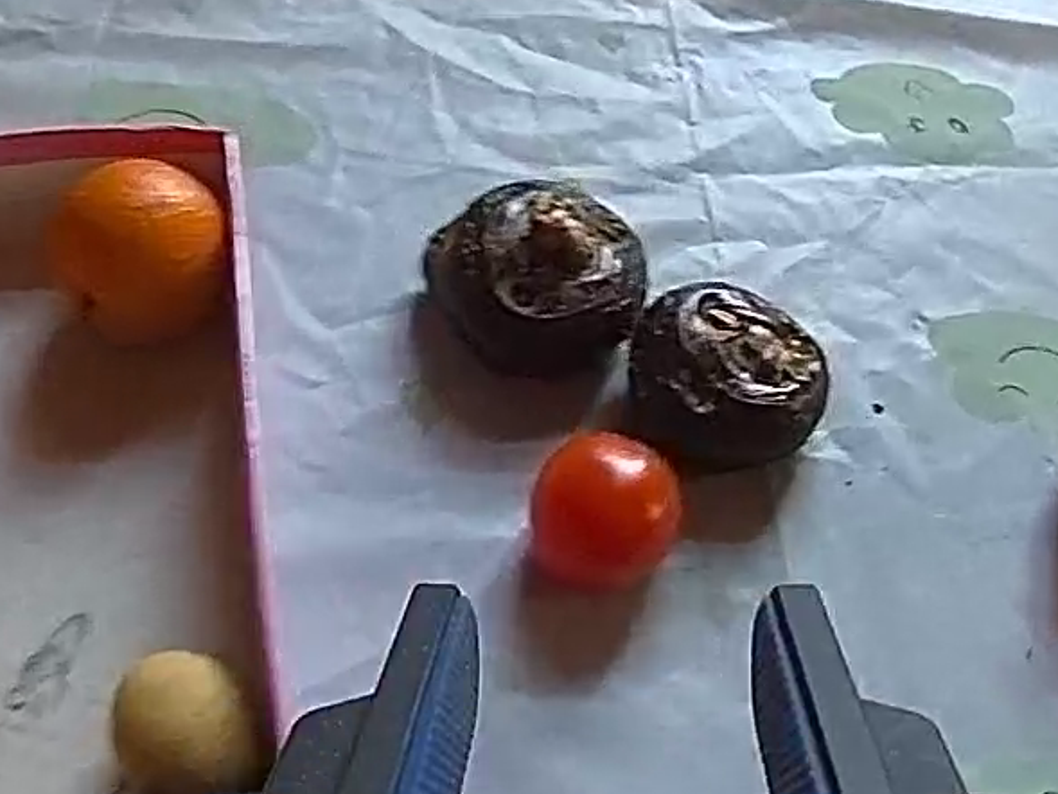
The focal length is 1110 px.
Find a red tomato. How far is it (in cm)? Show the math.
Pixel: (600, 514)
Opposite edges: (606, 433), (606, 586)
Size in the image = 586 - 433 = 153 px
Physical size ≈ 2.9 cm
Distance = focal length * physical size / size in the image = 1110 * 2.9 / 153 = 21.0 cm
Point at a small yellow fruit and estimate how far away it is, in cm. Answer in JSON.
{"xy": [182, 717], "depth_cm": 15.7}
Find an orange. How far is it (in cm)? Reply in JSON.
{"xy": [142, 230], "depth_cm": 20.4}
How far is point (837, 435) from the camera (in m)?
0.24
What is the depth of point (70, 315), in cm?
22.5
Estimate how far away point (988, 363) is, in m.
0.27
